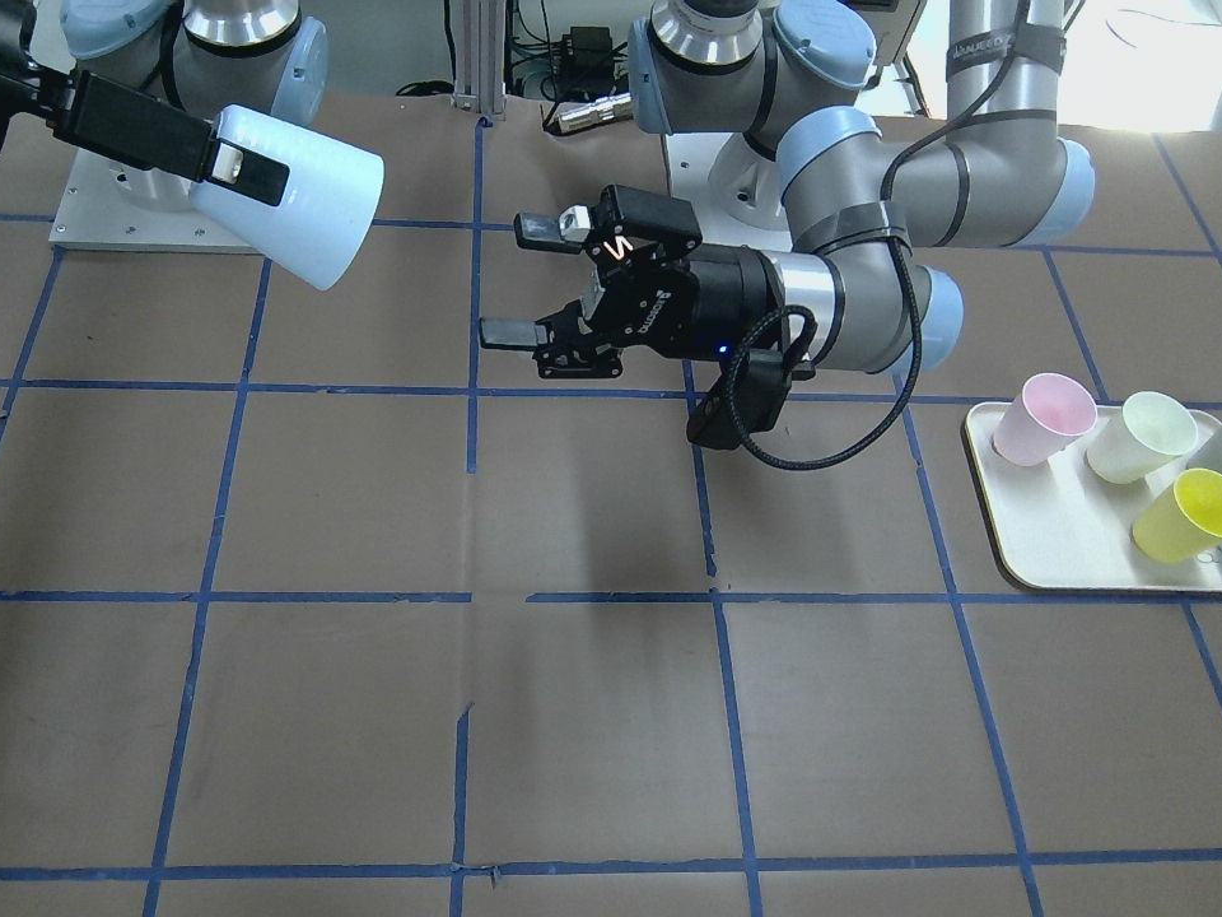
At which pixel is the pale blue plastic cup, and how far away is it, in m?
(329, 217), 0.477 m
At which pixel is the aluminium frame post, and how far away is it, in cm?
(480, 26), 109.1 cm
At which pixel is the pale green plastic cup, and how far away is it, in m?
(1150, 429), 0.932 m
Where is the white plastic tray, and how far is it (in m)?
(1058, 526), 0.917 m
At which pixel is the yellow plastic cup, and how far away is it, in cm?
(1189, 521), 85.0 cm
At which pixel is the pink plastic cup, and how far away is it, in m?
(1050, 410), 0.939 m
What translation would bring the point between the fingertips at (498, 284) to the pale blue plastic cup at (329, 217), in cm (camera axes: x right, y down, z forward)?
-8.8, -2.3, -6.5
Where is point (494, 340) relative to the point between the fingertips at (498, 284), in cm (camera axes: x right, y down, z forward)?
-0.4, 2.9, 3.4
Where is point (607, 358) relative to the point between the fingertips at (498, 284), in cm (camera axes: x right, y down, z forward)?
7.2, 3.6, 7.2
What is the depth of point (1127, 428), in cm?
89.7
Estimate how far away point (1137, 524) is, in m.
0.908
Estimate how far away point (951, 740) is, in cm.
80.4
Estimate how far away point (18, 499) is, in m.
0.882
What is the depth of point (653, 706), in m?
0.807
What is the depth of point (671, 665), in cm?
82.9
